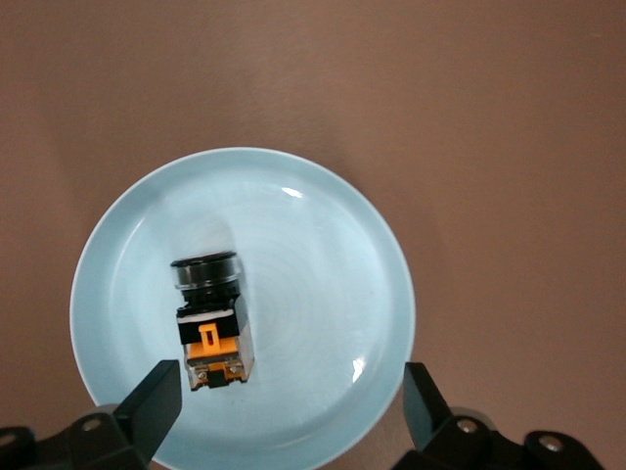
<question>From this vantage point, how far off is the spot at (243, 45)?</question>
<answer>around 21 centimeters</answer>
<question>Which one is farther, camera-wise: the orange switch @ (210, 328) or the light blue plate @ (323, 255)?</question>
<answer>the light blue plate</answer>
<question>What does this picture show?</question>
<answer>A black, orange and grey switch-like component lies on a light blue plate on a brown surface, with two dark gripper fingers at the bottom edge.</answer>
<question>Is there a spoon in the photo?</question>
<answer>No, there is no spoon in view.</answer>
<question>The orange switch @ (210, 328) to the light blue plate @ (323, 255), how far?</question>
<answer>around 7 centimeters</answer>
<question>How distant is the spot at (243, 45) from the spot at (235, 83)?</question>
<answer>around 2 centimeters</answer>
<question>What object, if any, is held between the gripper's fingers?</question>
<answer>Nothing</answer>
